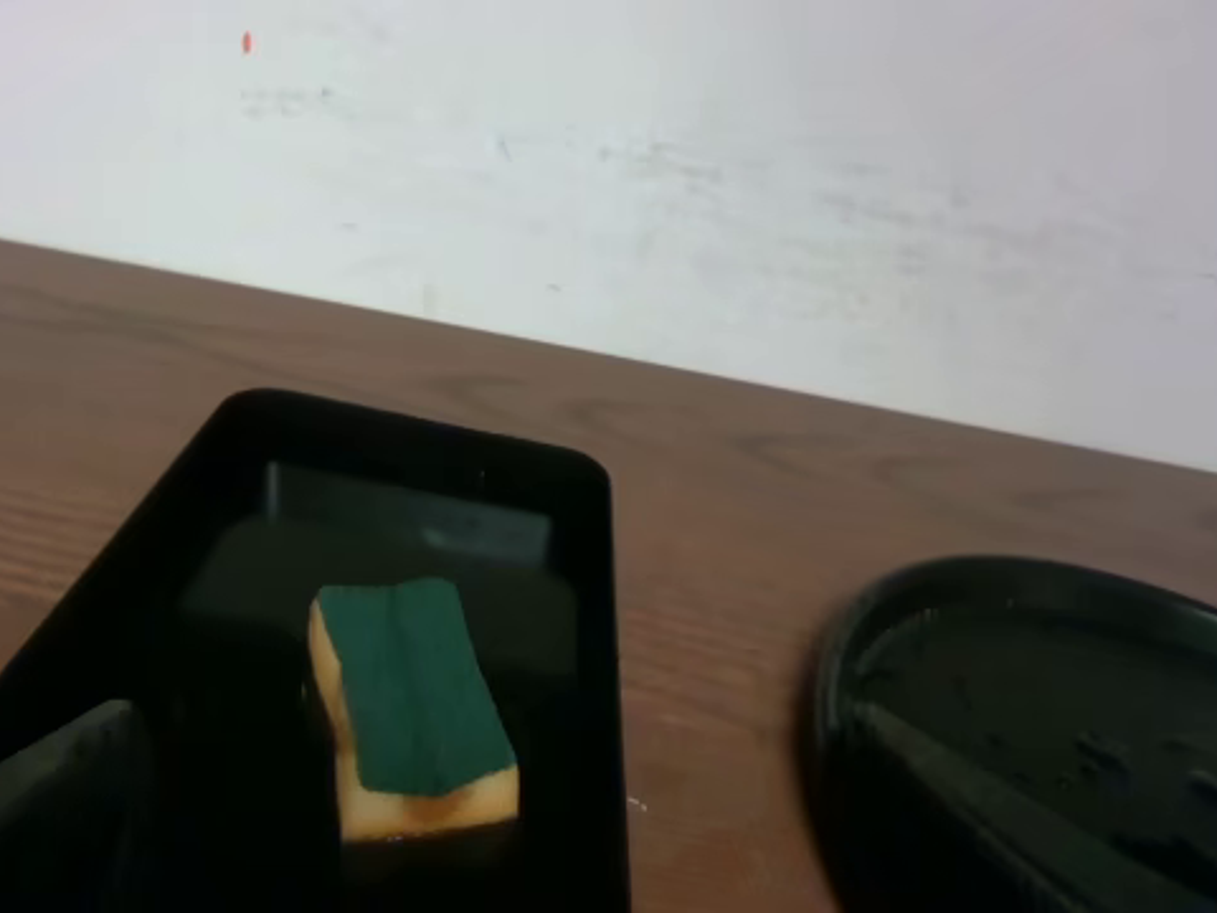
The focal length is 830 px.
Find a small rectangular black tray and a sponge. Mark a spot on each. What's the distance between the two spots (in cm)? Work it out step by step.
Small rectangular black tray: at (318, 493), depth ≈ 40.3 cm
Sponge: at (424, 759), depth ≈ 25.3 cm
Offset across the image ≈ 9.9 cm
Depth offset = 40.3 − 25.3 = 15.0 cm
Total distance = √(offset across the image² + depth offset²) = √(9.9² + 15.0²) = 18.0 cm
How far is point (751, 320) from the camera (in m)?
0.613
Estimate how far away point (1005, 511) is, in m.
0.520
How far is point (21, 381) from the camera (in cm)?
44.4
